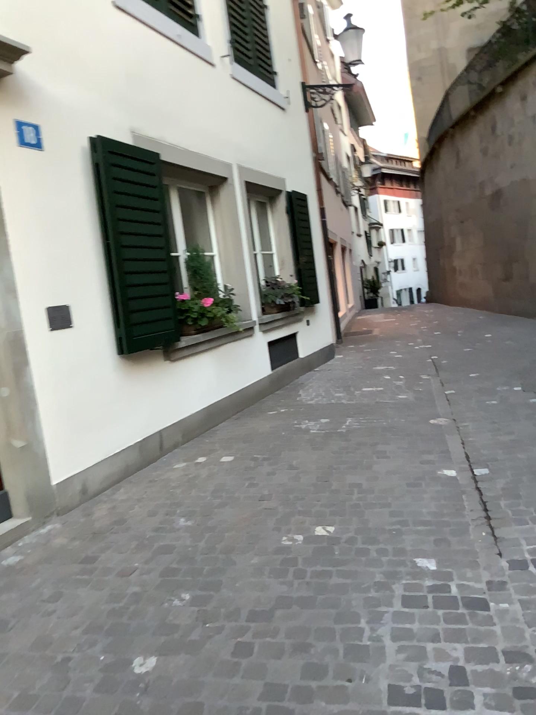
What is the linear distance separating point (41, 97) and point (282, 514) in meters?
2.98

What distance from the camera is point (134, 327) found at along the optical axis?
176 inches

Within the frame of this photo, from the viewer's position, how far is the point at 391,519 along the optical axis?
10.4 ft

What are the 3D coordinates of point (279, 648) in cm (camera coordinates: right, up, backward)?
(5, -110, -218)

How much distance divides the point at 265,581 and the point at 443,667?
889 mm

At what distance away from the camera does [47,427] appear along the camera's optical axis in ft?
11.8

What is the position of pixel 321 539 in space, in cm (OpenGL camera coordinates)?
(27, -96, -301)

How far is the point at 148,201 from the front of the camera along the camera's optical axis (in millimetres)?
4645

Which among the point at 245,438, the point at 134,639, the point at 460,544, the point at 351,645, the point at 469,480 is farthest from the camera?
the point at 245,438

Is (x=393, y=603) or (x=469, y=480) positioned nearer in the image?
(x=393, y=603)

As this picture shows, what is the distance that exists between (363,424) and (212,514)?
1916 millimetres

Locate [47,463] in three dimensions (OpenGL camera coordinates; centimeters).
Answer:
(-132, -69, -358)

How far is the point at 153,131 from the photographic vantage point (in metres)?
4.98

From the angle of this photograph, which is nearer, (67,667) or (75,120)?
(67,667)

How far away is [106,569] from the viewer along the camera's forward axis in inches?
113

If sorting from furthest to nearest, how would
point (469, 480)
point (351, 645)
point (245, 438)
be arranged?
1. point (245, 438)
2. point (469, 480)
3. point (351, 645)

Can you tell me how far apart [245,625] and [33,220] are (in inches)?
104

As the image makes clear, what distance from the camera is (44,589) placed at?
274 centimetres

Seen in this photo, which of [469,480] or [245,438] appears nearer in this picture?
[469,480]

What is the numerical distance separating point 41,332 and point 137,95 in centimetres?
232

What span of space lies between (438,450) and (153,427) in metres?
2.18

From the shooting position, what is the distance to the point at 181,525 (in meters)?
3.31

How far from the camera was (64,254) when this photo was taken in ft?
12.7
